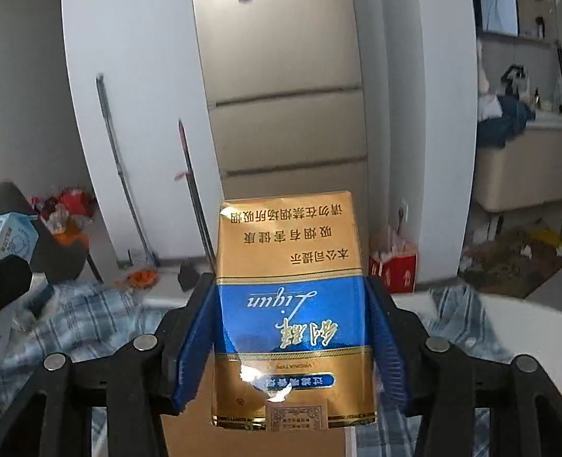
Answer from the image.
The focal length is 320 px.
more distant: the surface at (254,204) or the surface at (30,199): The surface at (30,199)
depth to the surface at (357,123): 101 centimetres
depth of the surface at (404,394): 6 centimetres
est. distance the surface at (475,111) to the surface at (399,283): 81 centimetres
